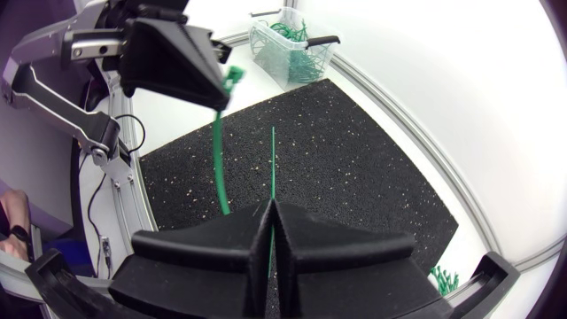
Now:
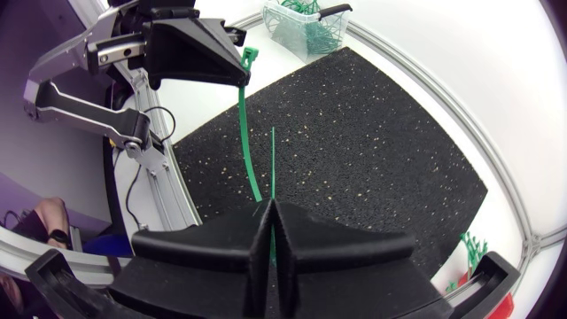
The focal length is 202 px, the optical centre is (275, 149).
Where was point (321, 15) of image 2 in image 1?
[308, 44]
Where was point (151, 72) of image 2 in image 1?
[125, 77]
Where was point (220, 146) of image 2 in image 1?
[187, 166]
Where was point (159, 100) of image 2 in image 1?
[132, 108]
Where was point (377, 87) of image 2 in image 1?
[353, 122]
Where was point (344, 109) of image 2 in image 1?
[317, 141]
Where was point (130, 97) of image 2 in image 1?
[104, 99]
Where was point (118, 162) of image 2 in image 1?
[83, 167]
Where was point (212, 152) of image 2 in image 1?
[178, 171]
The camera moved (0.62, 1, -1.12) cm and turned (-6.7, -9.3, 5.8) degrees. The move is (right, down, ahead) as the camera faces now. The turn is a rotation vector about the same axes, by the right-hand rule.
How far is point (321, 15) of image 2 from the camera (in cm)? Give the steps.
Same point in image 1: (308, 44)
Lens distortion: too large to triangulate
Depth: about 37.8 cm
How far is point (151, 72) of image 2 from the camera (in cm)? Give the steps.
Same point in image 1: (125, 77)
Lens distortion: too large to triangulate
Depth: about 12.8 cm
